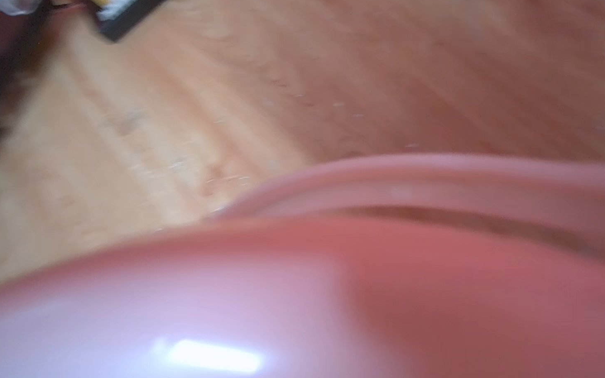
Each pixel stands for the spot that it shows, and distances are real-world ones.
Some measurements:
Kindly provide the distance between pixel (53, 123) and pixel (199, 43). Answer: 17.0 centimetres
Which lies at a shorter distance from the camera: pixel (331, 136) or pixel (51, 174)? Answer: Pixel (331, 136)
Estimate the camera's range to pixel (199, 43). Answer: 26.2 centimetres
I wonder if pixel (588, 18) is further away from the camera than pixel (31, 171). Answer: No
